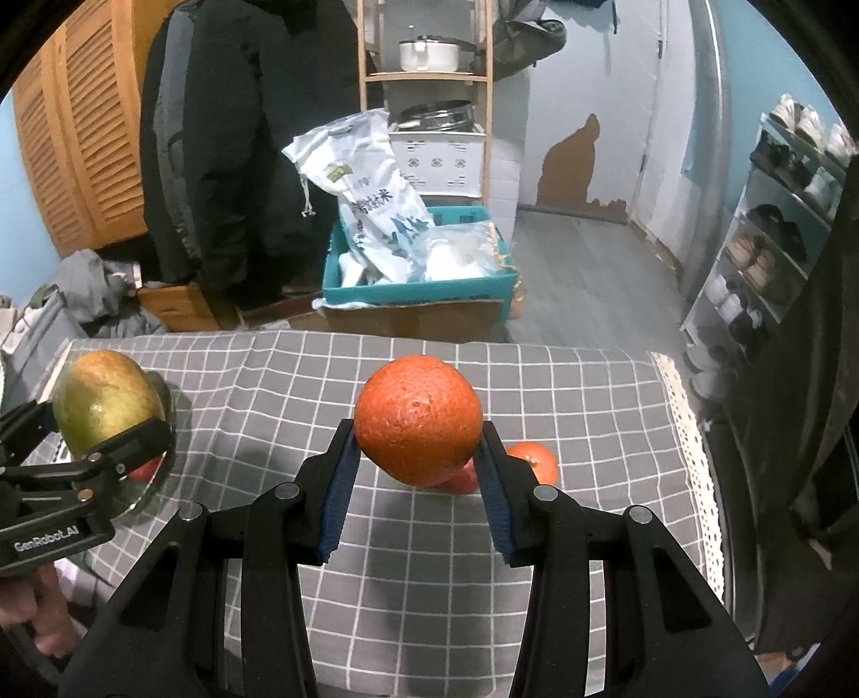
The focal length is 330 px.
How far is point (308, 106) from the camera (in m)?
0.509
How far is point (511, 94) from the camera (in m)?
0.793
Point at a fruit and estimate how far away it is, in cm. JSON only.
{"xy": [419, 415], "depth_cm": 9.6}
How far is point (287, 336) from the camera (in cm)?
43.9
